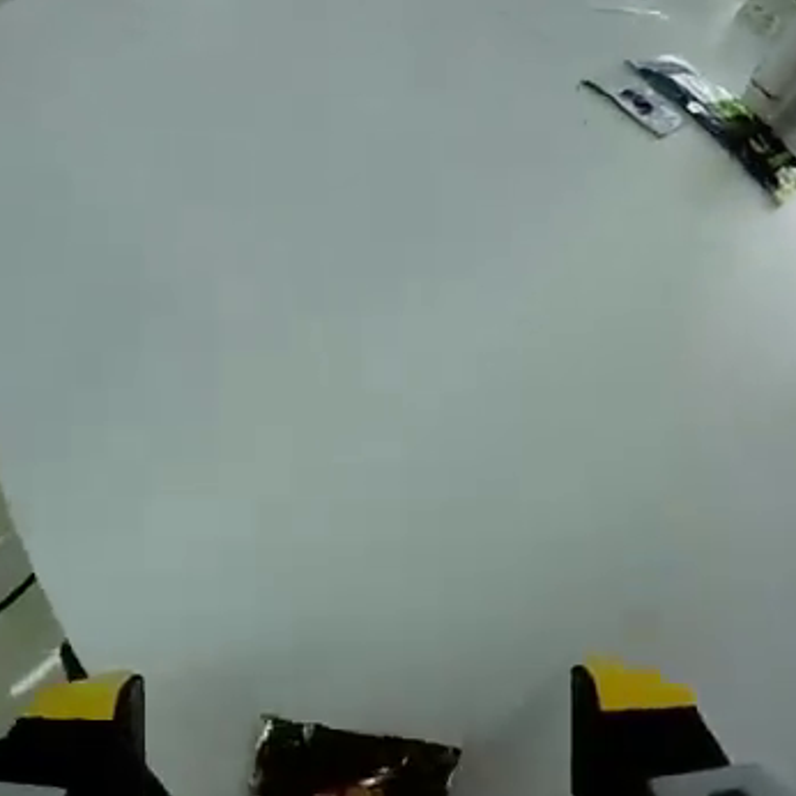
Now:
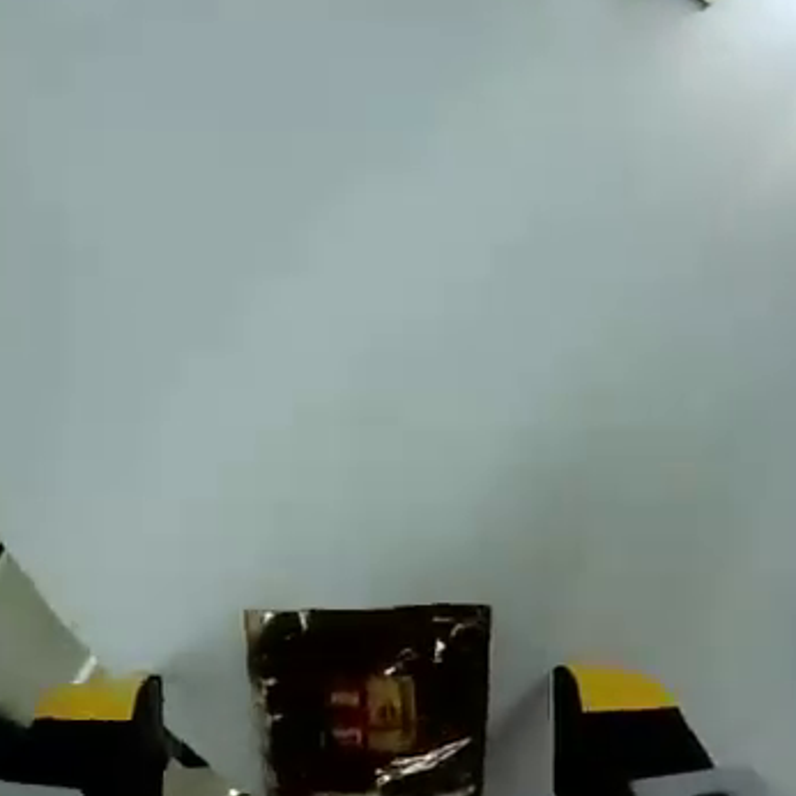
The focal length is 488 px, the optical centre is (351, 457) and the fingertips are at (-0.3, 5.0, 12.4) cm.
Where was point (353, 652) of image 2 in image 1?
[340, 763]
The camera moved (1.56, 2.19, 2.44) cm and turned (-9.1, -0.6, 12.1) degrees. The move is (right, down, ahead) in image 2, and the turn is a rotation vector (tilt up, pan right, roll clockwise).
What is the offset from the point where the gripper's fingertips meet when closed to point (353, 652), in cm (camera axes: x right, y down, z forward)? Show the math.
Same point in image 1: (340, 763)
Lens distortion: too large to triangulate
Depth by eye ≈ 12.2 cm
Right of the camera ≈ 0.1 cm
Down from the camera ≈ 5.2 cm
Offset = (right, down, depth) - fingertips = (0.1, 5.2, 12.2) - (-0.3, 5.0, 12.4) = (0.4, 0.2, -0.2) cm
Between the fingers? yes
